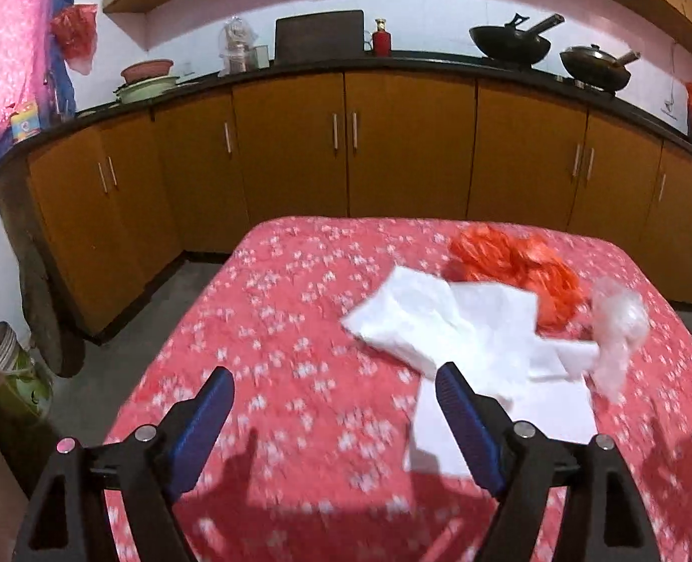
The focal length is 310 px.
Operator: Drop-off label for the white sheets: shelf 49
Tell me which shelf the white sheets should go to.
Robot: The white sheets should go to shelf 49.
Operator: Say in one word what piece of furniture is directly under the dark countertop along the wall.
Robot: Cabinets
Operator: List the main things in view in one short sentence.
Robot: There are white sheets, an orange plastic bag and a clear plastic bag on a pink floral cloth, with cabinets, two pans and a red bottle behind.
Operator: How much farther into the scene does the dark counter at pixel <316, 63> lie than the flat white sheet at pixel <553, 412>? I need it in mm. Just the number.
Robot: 575
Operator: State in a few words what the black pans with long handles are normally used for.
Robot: Cooking or frying food
Operator: Estimate how far from the lens the orange plastic bag at pixel <513, 262> is. I need it in mm. Just the number.
Robot: 225
